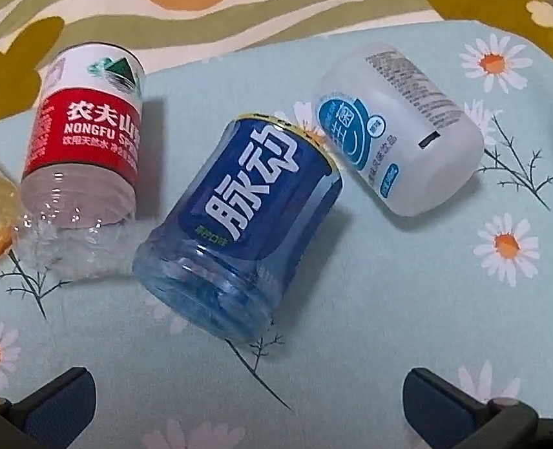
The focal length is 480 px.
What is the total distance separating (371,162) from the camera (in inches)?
8.76

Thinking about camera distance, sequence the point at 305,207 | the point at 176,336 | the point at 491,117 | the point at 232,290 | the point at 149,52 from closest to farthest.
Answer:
the point at 232,290 → the point at 305,207 → the point at 176,336 → the point at 491,117 → the point at 149,52

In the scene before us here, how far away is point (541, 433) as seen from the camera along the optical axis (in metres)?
0.079

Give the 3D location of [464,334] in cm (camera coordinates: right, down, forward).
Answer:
(9.2, 5.2, 21.8)

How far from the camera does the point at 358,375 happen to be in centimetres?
21.3

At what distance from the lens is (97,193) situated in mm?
211

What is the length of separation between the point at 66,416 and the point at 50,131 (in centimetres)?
15.7

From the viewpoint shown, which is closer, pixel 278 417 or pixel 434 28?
pixel 278 417

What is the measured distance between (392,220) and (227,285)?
10.9cm

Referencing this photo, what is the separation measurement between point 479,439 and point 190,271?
128mm

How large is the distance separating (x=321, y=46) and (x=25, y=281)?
23.9cm

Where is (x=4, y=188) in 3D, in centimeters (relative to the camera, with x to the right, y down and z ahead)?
(-14.8, -2.2, 23.5)

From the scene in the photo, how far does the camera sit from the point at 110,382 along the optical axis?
0.217 meters

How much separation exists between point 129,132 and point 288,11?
0.417 m

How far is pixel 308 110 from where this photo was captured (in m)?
0.286

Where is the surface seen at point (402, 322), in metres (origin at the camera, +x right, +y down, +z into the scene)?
(0.061, 0.046, 0.224)

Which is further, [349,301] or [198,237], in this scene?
[349,301]

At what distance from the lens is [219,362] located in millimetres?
220

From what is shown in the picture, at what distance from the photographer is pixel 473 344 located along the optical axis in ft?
0.708

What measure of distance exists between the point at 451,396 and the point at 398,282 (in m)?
0.128

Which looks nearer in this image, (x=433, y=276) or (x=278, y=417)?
(x=278, y=417)

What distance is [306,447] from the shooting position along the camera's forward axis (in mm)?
199

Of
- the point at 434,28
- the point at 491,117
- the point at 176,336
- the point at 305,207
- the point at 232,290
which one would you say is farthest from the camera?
the point at 434,28
